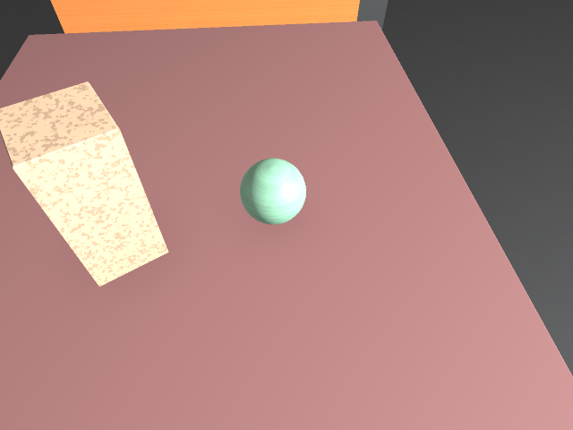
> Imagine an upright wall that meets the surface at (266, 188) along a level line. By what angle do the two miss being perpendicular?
39 deg
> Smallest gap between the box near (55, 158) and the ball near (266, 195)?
3 inches
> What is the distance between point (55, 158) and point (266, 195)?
6 inches
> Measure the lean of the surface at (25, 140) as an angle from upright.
90 deg
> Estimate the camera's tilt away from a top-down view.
39 deg
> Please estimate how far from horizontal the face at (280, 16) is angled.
90 deg
